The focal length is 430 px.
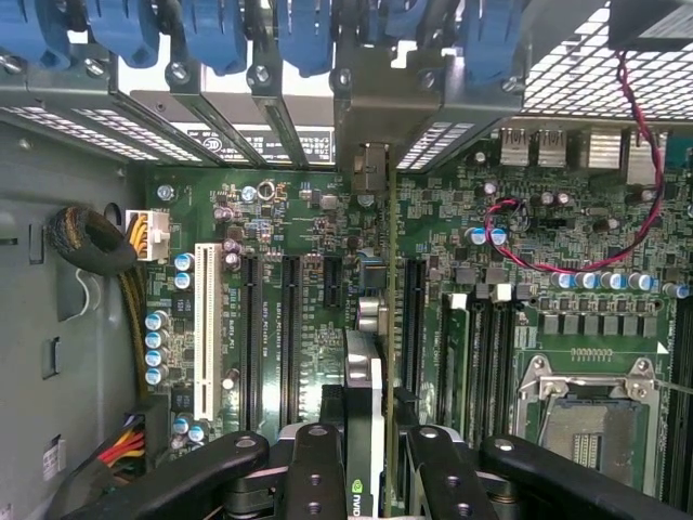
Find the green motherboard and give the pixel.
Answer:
(520, 314)

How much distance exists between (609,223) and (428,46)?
0.510 feet

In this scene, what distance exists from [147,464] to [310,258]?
12.3 cm

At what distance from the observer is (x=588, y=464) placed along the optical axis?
22.3cm

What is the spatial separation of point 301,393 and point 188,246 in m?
0.09

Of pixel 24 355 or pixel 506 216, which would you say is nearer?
pixel 24 355

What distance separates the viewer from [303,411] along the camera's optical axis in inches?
8.63

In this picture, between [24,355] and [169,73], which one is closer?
[169,73]

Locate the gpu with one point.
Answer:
(369, 375)

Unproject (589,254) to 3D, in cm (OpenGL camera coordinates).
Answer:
(12.6, 0.6, -21.8)

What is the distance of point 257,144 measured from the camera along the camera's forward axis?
0.548 feet

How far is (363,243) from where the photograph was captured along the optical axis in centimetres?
21.7

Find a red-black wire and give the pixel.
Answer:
(653, 209)

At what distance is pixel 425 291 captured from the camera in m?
0.21

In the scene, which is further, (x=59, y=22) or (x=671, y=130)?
(x=671, y=130)

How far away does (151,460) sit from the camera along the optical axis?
0.653ft

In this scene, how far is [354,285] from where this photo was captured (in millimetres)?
217

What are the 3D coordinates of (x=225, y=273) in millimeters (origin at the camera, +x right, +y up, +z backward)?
(-60, -4, -214)

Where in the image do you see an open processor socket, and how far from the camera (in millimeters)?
(589, 416), 221 millimeters

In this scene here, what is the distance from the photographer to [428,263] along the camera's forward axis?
217 millimetres

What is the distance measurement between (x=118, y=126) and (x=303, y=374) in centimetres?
14.0
